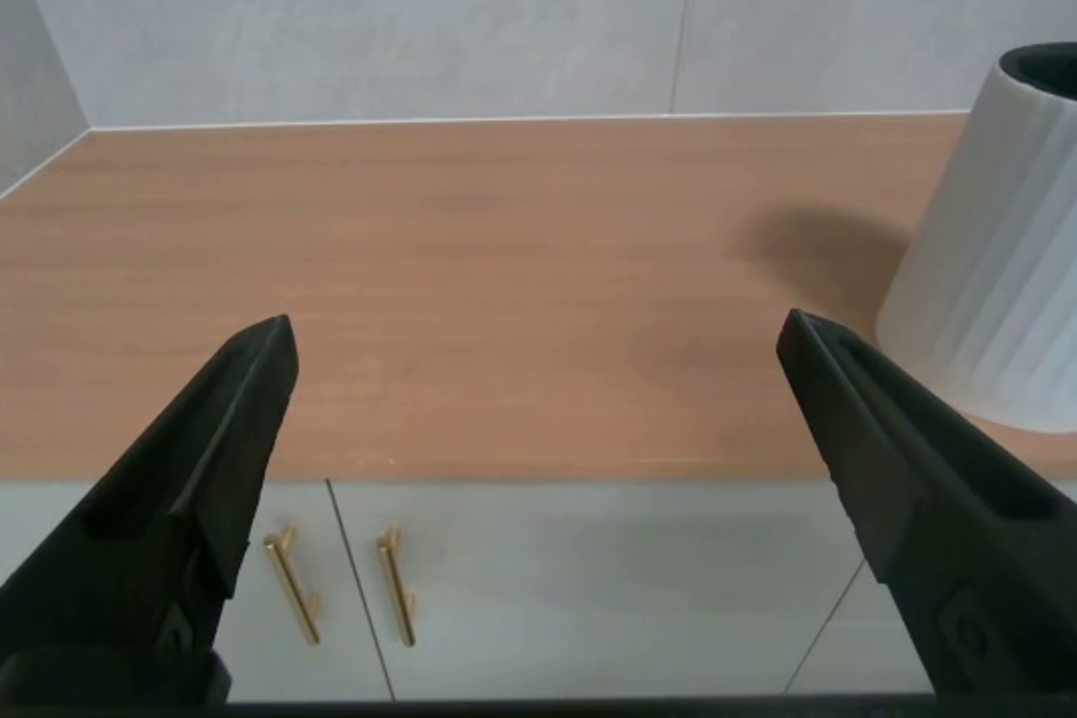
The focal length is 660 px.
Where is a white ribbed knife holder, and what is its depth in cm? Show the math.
Location: (1009, 305)
Endpoints: (1006, 55), (1006, 424)
Size in pixels = 424 - 55 = 369 px
Real size: about 22.5 cm
Distance = focal length * real size / size in pixels = 660 * 22.5 / 369 = 40.2 cm
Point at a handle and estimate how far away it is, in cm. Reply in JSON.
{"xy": [275, 544], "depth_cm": 46.5}
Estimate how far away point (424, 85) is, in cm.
83.9
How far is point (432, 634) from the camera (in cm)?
60.4
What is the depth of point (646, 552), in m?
0.493
